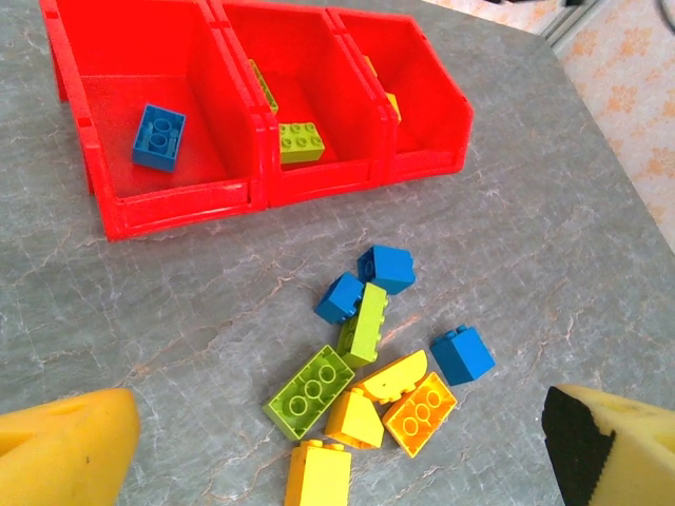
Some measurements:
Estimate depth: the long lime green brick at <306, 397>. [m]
Roughly 0.292 m.
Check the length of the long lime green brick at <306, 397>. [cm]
Roughly 6.6 cm.
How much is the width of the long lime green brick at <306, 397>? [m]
Roughly 0.033 m.
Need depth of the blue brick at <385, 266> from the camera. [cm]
Roughly 35.9 cm.
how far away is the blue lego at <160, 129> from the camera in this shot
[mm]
Roughly 346 mm.
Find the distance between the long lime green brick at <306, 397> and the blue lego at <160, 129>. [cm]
Roughly 24.8 cm.
